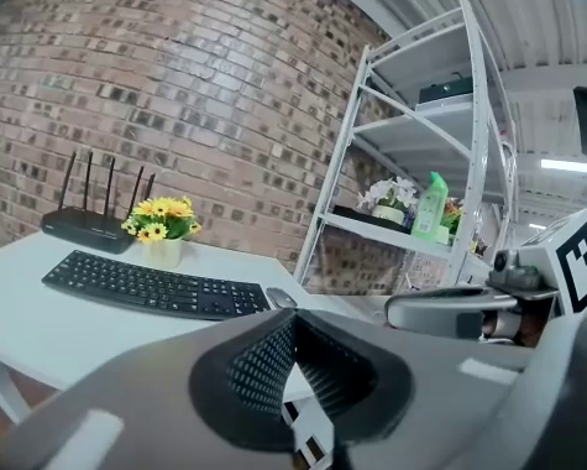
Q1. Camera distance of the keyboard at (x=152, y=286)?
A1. Around 11.7 in

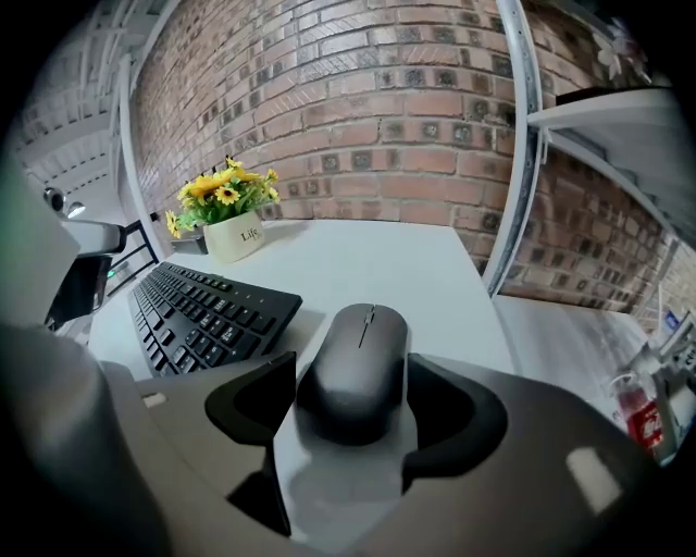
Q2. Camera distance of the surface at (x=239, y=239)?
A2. Around 10.6 in

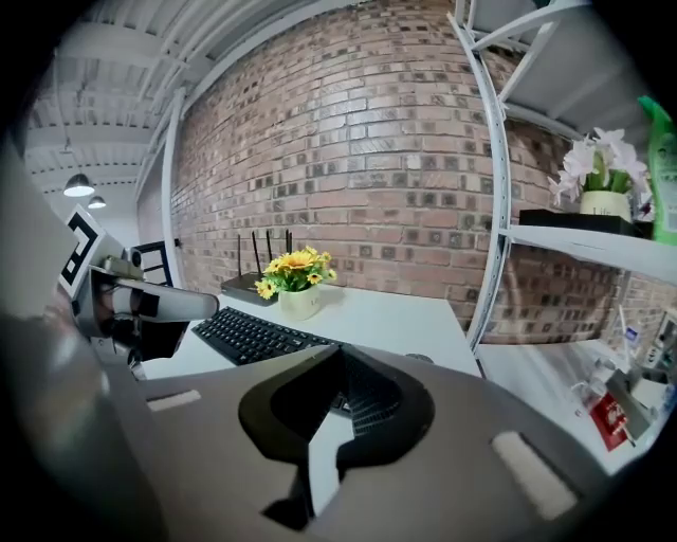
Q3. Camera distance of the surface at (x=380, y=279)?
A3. Around 22.0 in

